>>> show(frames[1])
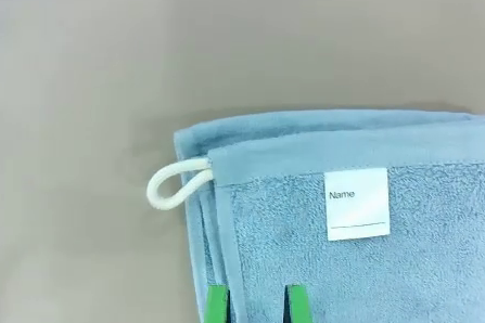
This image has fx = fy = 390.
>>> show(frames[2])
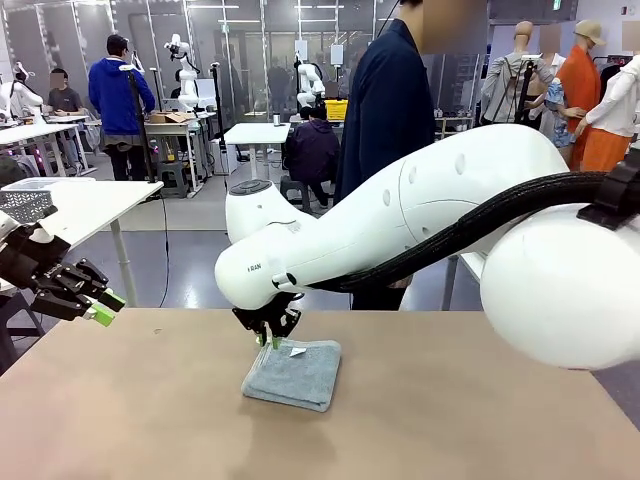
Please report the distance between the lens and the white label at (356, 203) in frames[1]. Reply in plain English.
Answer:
It's roughly 18.3 cm from the lens.
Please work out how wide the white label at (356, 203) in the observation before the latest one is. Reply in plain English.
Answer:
Roughly 3.1 cm.
